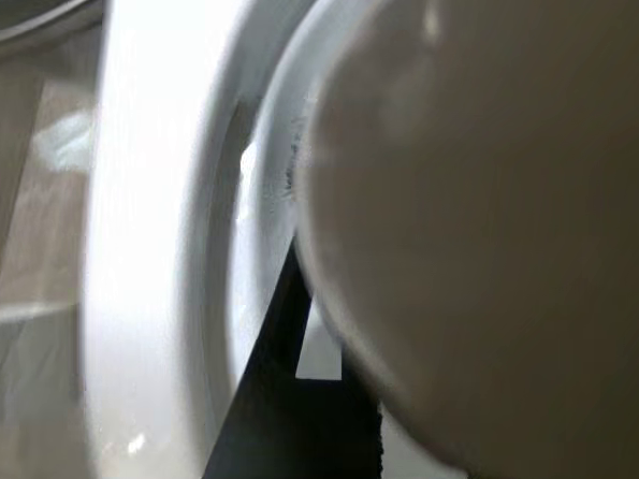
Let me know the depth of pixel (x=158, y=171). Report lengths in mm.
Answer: Depth: 276 millimetres.
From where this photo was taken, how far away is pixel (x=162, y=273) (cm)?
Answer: 27.9 centimetres from the camera.
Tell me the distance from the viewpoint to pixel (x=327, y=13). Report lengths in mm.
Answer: Roughly 324 millimetres.
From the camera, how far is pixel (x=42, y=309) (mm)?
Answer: Roughly 774 millimetres from the viewpoint.
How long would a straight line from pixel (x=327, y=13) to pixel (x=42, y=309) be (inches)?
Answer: roughly 22.8 inches
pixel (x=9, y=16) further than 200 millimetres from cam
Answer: Yes
